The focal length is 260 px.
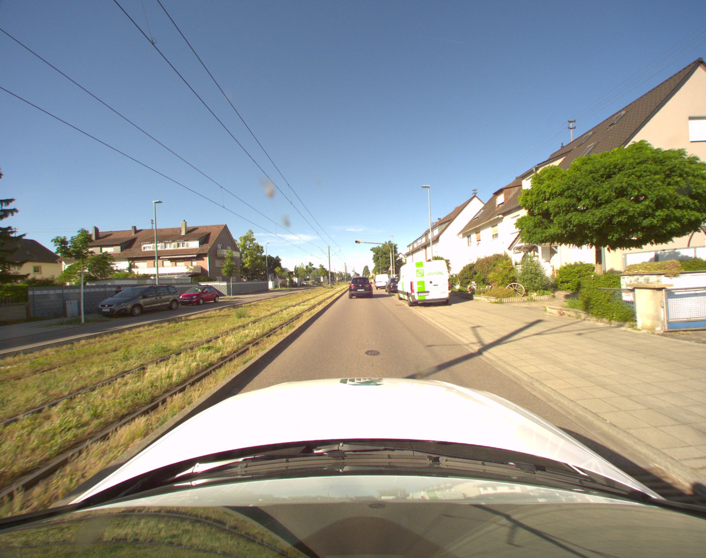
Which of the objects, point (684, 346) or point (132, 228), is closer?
point (684, 346)

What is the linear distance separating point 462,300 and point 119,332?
14.9 metres

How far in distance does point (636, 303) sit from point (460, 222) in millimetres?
35446

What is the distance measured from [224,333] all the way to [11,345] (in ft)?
22.4

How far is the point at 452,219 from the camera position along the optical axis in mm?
39038

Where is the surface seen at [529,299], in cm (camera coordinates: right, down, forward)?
(798, 102, 1227)

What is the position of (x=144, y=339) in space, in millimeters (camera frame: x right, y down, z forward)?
(-6331, 1806, 7820)

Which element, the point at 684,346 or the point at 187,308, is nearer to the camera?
the point at 684,346

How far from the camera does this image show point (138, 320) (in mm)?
13559

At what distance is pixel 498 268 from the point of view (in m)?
14.9

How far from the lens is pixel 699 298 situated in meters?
5.66

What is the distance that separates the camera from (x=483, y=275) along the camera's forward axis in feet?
62.8

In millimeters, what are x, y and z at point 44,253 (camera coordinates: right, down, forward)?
(-59853, -4434, 50493)

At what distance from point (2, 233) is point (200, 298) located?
26.2 metres

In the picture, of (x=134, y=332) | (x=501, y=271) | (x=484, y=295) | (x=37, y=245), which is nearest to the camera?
(x=134, y=332)

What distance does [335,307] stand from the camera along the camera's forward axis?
46.4 feet

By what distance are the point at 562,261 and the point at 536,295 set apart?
203 inches

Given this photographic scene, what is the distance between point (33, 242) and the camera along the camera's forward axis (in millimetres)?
50259

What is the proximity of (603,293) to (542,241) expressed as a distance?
7.18 ft

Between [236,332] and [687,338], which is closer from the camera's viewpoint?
[687,338]

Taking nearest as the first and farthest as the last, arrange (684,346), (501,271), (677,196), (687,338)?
(684,346) → (687,338) → (677,196) → (501,271)

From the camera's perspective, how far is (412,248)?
60874mm

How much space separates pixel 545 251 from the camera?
1719 centimetres
